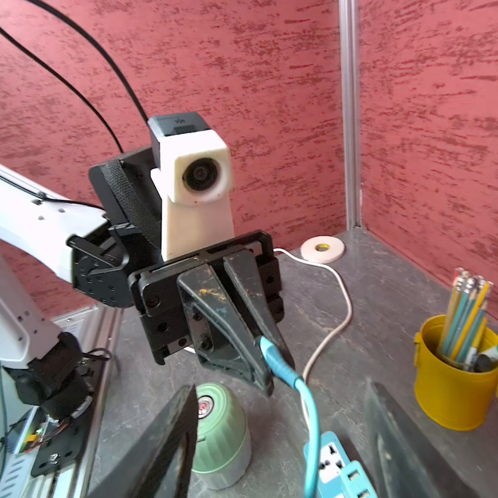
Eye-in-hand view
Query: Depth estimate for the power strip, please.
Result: 300 millimeters
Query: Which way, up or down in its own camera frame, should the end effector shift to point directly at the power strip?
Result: down
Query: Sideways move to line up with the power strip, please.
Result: 65 millimeters to the right
